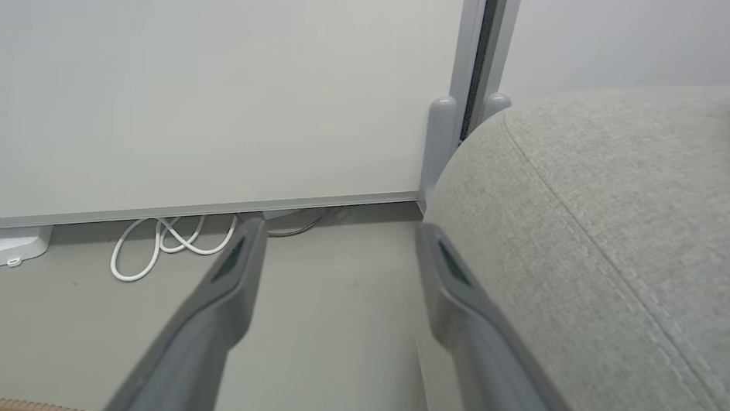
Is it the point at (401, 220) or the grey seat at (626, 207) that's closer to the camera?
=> the grey seat at (626, 207)
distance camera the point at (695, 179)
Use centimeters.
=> 17.5 cm
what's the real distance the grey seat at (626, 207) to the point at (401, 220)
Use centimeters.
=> 53.2 cm
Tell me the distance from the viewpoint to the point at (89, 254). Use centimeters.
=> 60.8 cm
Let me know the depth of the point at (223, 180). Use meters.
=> 0.574 m
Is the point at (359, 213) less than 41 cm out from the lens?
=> no
